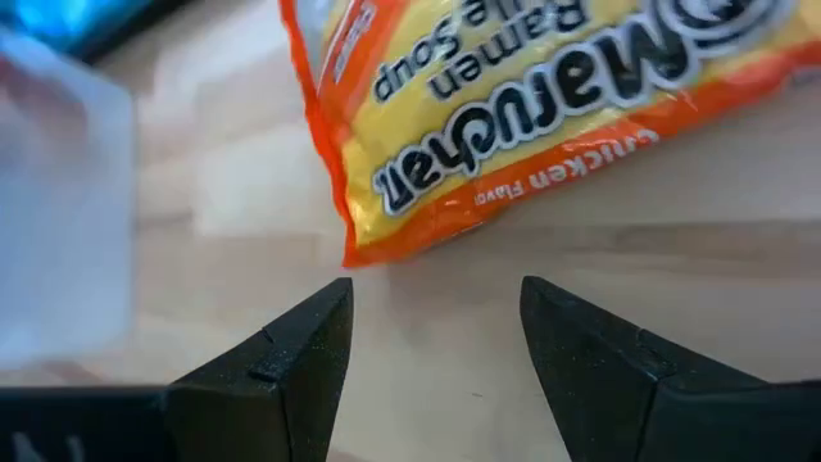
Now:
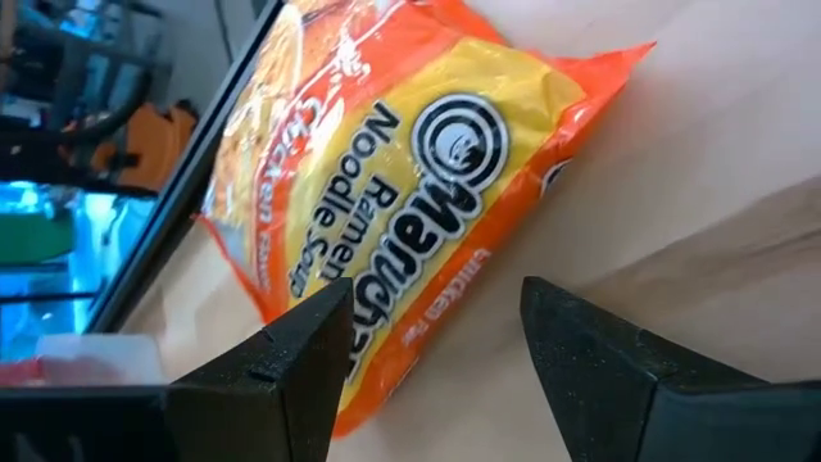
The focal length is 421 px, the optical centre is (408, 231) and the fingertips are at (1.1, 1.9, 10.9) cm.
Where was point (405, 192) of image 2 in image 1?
[597, 23]
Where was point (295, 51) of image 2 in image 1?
out of view
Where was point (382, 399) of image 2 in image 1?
[411, 251]
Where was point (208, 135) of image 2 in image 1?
out of view
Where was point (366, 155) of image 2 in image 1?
out of view
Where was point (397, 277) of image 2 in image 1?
[521, 123]
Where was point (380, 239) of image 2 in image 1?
[528, 69]
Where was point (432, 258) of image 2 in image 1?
[580, 118]
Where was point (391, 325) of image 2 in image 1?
[474, 176]
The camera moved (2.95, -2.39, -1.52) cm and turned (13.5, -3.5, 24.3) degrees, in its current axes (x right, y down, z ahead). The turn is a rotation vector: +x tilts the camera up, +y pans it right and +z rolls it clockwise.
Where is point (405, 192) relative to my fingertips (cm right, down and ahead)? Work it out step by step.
Match in image 1: (597, 23)
Lens distortion: small
Corrected for the turn = (597, 23) rotated by (-13.5, 3.5, -24.3) degrees = (532, 72)
Disparity in x = 532 - 405 = 127 px
Pixels from centre = 532 - 408 = 124 px
Depth = (focal length · move right - pixels from centre · move ahead) / disparity = (421 · 2.95 - 124 · (-1.52)) / 127 = (1241.95 - (-188.48)) / 127 = 1430.43 / 127 = 11.3 cm
Right of the camera = (x - centre x) · depth / focal length = (405 - 408) · 11.3 / 421 = -0.1 cm
Down from the camera = (y - centre y) · depth / focal length = (192 - 231) · 11.3 / 421 = -1.0 cm
Offset = (right, down, depth) - fingertips = (-0.1, -1.0, 11.3) - (1.1, 1.9, 10.9) = (-1.2, -2.9, 0.4) cm
Would closing now pinch that exact spot? no
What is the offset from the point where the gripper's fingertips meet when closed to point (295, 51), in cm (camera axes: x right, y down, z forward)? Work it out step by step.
Match in image 1: out of view, so can't triangulate
Depth ≈ 13.6 cm
Right of the camera = (x - centre x) · depth / focal length = (295 - 408) · 13.6 / 421 = -3.7 cm
Down from the camera = (y - centre y) · depth / focal length = (51 - 231) · 13.6 / 421 = -5.8 cm
Offset = (right, down, depth) - fingertips = (-3.7, -5.8, 13.6) - (1.1, 1.9, 10.9) = (-4.8, -7.7, 2.7) cm
Would closing now pinch that exact spot? no
